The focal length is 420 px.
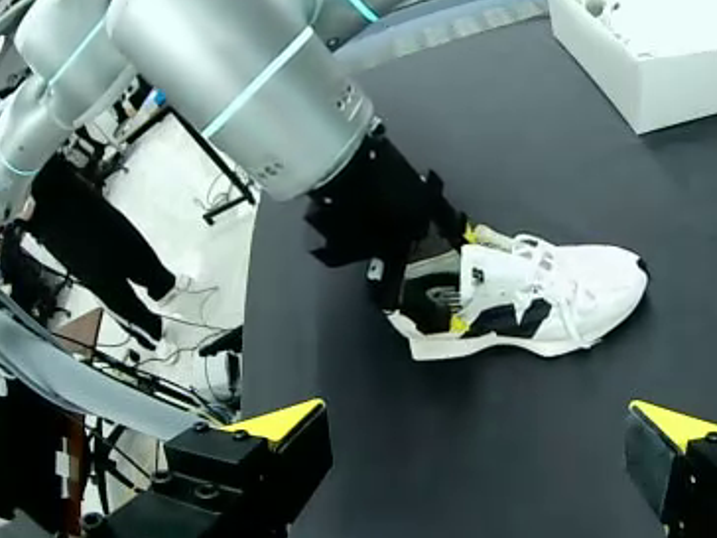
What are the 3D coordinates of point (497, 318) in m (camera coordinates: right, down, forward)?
(0.140, 0.051, 0.401)

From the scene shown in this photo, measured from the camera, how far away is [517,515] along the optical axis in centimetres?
34.3

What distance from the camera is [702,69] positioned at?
37.9 centimetres

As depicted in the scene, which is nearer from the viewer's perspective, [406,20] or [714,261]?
[714,261]

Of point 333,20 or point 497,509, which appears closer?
point 333,20

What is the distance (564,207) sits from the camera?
1.622 feet

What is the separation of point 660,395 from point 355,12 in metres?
0.463

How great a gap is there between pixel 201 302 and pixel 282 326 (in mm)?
1600

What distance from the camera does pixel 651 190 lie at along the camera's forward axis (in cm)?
44.2

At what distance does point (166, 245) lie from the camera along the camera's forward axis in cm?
253.5

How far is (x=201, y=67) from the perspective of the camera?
0.206 m

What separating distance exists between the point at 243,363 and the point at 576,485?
0.487 metres

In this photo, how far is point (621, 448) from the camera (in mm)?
324

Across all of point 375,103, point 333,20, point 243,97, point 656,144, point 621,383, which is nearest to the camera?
point 243,97

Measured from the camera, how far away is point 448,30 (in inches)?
35.06

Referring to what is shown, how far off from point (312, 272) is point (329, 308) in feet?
0.258

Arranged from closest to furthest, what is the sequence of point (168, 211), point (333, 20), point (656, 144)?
point (333, 20) → point (656, 144) → point (168, 211)

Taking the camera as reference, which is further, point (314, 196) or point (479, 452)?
point (479, 452)

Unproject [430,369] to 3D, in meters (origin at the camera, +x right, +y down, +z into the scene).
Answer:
(0.081, 0.118, 0.472)

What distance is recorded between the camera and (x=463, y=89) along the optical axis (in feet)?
2.376

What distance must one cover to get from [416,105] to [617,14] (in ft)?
1.356

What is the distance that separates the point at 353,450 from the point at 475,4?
3.999 ft

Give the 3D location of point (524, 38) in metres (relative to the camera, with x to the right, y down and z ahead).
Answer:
(0.330, -0.506, 0.744)
